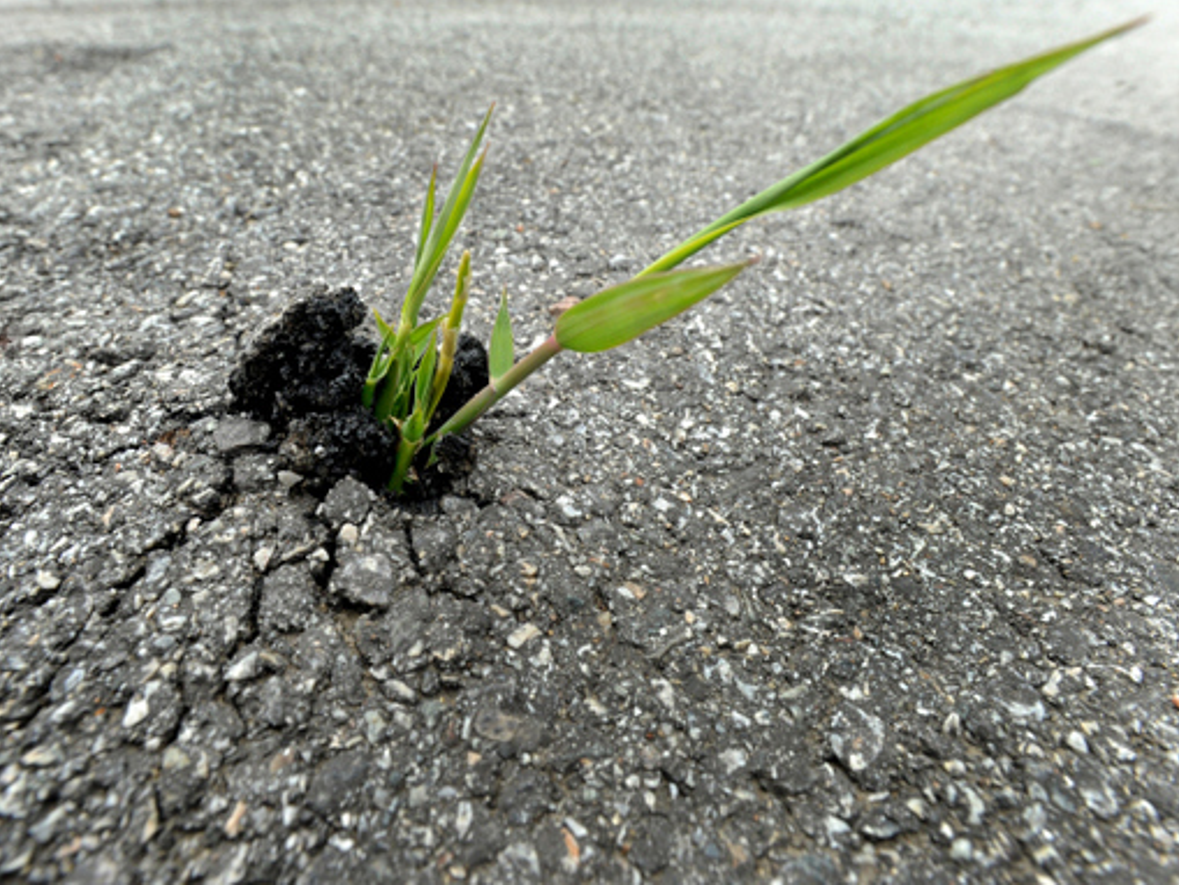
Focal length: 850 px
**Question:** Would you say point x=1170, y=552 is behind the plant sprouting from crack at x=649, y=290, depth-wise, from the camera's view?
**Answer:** Yep

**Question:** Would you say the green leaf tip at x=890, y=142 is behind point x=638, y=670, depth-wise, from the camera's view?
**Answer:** Nope

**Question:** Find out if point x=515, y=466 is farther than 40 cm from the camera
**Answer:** Nope

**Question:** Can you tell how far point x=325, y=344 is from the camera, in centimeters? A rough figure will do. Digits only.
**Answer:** 21

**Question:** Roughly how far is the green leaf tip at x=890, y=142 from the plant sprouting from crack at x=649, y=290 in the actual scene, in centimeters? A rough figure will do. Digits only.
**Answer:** 5

